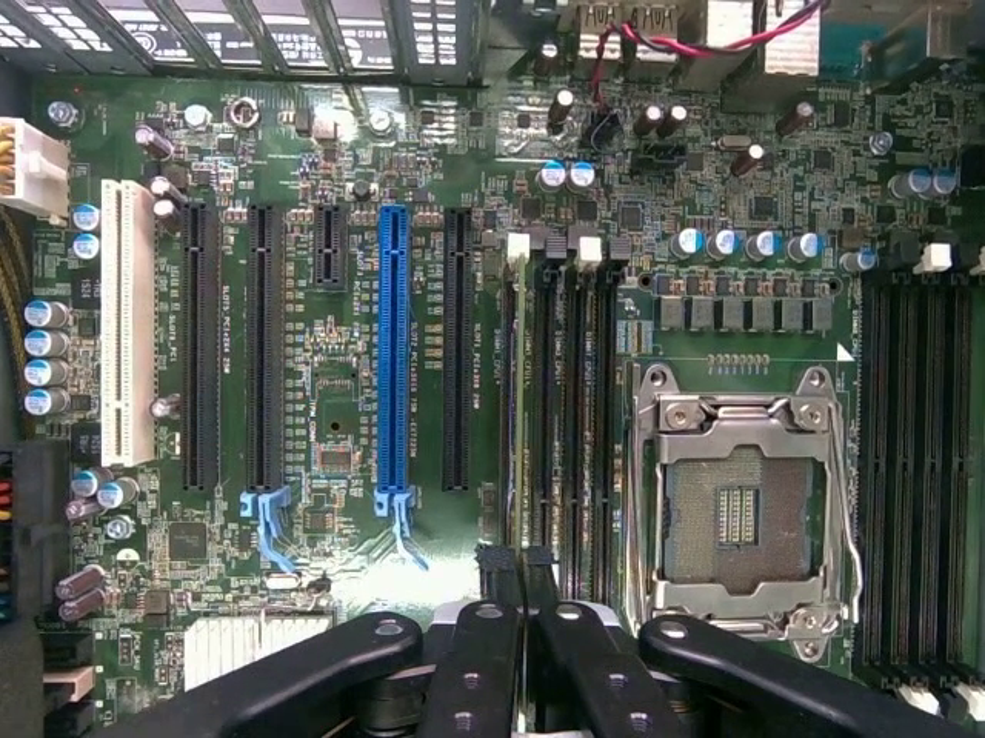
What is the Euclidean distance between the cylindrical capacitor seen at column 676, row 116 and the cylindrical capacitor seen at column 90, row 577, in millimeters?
238 mm
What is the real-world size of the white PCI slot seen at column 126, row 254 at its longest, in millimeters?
86 mm
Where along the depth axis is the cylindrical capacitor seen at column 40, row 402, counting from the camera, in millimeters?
185 mm
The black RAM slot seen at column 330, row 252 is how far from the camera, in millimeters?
191 mm
